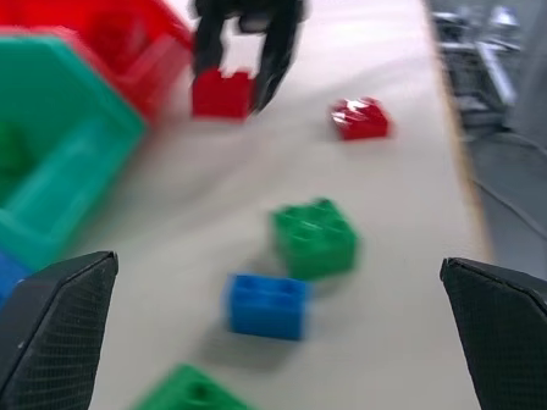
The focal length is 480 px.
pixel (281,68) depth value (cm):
30.5
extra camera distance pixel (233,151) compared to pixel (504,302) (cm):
22.6
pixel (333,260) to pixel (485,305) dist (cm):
13.1
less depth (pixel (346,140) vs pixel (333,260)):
pixel (333,260)
